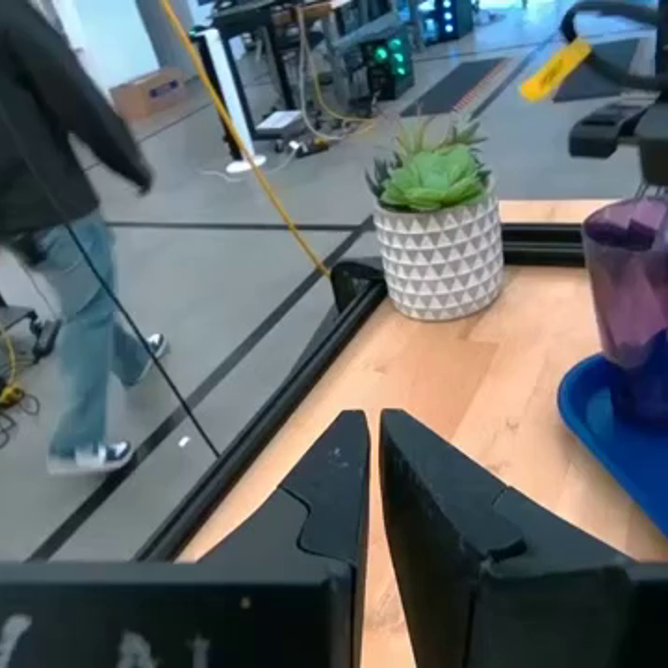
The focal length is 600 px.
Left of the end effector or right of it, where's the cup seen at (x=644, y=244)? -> Right.
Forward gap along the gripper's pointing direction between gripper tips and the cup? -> About 0.297 m.
